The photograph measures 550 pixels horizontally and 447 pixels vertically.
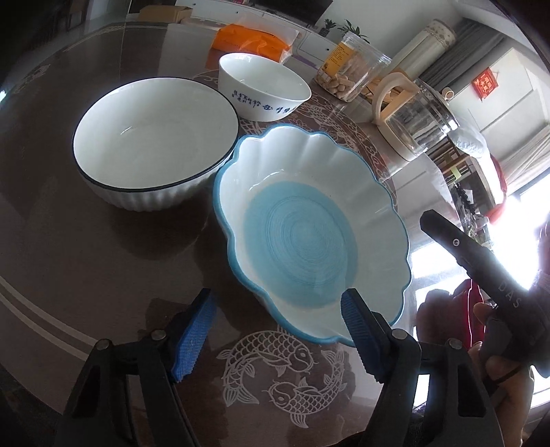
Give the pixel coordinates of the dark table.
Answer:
[86, 258]

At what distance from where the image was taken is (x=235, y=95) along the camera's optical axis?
172 millimetres

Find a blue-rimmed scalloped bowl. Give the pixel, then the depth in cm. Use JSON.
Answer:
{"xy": [309, 234], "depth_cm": 18.3}

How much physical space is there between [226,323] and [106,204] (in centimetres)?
12.8

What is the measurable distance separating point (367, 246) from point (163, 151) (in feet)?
0.655

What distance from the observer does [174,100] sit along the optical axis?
12.6cm

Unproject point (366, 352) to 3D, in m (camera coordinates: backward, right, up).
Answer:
(-0.074, 0.037, -0.049)

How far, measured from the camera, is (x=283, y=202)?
182mm

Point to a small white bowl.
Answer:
[265, 89]

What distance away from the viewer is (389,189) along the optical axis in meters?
0.313

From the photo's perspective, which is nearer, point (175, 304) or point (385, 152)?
point (175, 304)

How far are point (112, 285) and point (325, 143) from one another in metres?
0.210

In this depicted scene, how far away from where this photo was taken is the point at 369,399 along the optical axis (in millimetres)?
156

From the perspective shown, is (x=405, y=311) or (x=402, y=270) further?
(x=405, y=311)

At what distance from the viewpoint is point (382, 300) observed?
0.156m

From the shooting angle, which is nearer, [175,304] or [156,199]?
[156,199]

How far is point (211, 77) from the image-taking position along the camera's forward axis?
0.752 feet

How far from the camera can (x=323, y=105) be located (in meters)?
0.333

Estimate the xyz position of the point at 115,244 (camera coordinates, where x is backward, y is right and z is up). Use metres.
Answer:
(-0.117, -0.114, -0.005)

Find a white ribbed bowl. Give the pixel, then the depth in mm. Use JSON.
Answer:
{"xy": [155, 138], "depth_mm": 128}

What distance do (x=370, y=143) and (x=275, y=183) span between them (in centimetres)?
28.3
